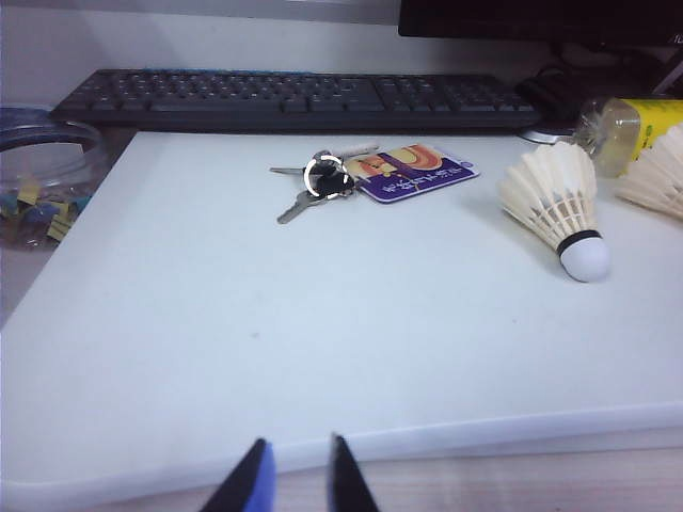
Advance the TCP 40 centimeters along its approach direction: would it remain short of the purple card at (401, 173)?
No.
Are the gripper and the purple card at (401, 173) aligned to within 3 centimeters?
No.
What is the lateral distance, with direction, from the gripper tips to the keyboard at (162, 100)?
It's 16.5 centimeters to the left.
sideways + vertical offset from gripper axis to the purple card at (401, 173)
The gripper should go 4.7 centimeters to the right and 4.9 centimeters down.
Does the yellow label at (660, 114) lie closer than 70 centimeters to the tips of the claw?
Yes.
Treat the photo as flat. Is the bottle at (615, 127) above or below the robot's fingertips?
In the photo, the bottle at (615, 127) is above the robot's fingertips.
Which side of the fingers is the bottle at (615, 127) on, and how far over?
Best guess: 22.5 centimeters to the right.
